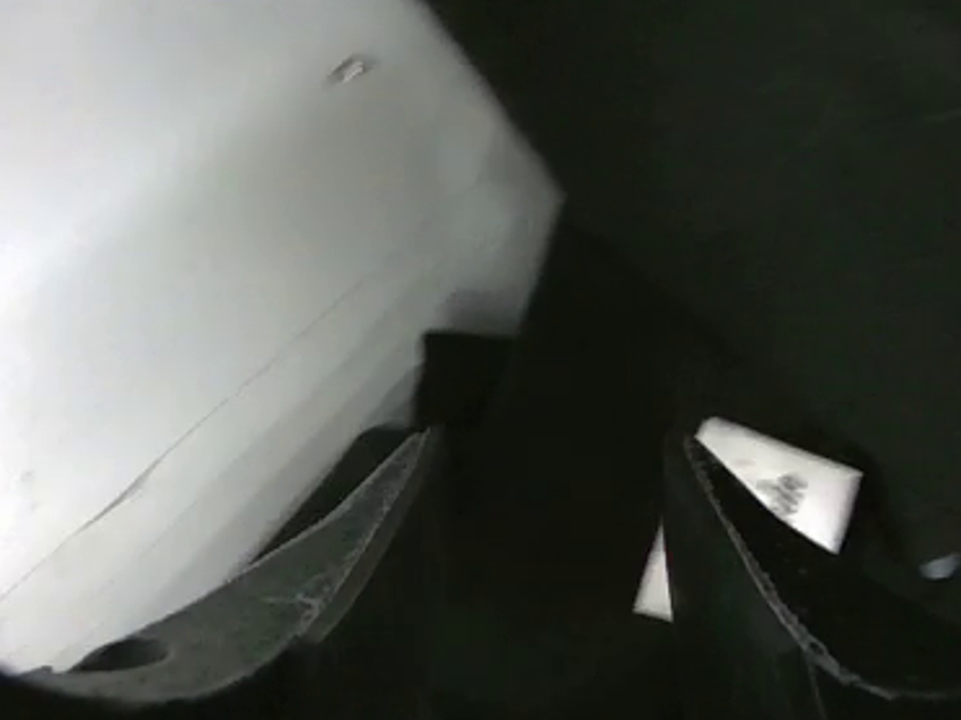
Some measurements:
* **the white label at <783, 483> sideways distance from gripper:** 3.7 cm to the right
